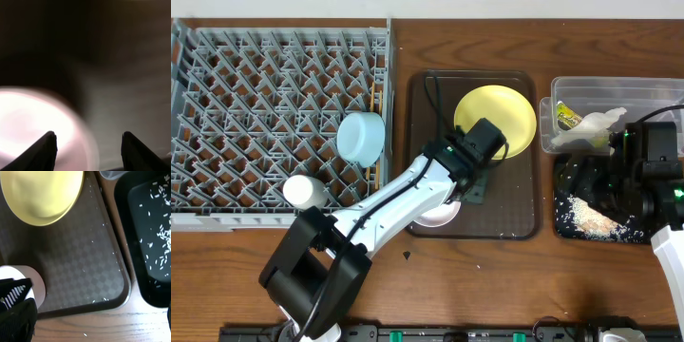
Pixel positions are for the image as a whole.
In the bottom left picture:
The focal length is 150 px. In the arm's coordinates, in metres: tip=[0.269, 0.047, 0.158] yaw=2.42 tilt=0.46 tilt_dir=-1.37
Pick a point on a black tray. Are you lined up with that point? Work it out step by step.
Black tray: pixel (140, 275)
Spot straight below the gripper: (136, 265)
Gap right in the image ≈ 0.005 m
Gap up in the image ≈ -0.017 m
Image right, in the arm's axes = (cos(yaw), sin(yaw)) = (cos(2.42), sin(2.42)) = (-0.751, 0.661)
Image up, in the arm's axes = (-sin(yaw), cos(yaw)) = (-0.661, -0.751)
Move = gap right × image right + gap up × image up = 0.005 × (-0.751, 0.661) + (-0.017) × (-0.661, -0.751) = (0.007, 0.016) m
Goal = tip + move = (0.269, 0.047) + (0.007, 0.016) = (0.276, 0.063) m
Distance to move = √(0.007² + 0.016²) = 0.017 m
Lined up (within 0.02 m)? 0.017 < 0.02, so yes
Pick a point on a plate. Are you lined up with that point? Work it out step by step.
Plate: pixel (42, 194)
Spot straight below the gripper: (136, 265)
Gap right in the image ≈ -0.185 m
Gap up in the image ≈ 0.117 m
Image right, in the arm's axes = (cos(yaw), sin(yaw)) = (cos(2.42), sin(2.42)) = (-0.751, 0.661)
Image up, in the arm's axes = (-sin(yaw), cos(yaw)) = (-0.661, -0.751)
Move = gap right × image right + gap up × image up = -0.185 × (-0.751, 0.661) + 0.117 × (-0.661, -0.751) = (0.062, -0.210) m
Goal = tip + move = (0.269, 0.047) + (0.062, -0.210) = (0.331, -0.163) m
Distance to move = √(0.062² + (-0.210)²) = 0.219 m
Lined up (within 0.02 m)? 0.219 ≥ 0.02, so no
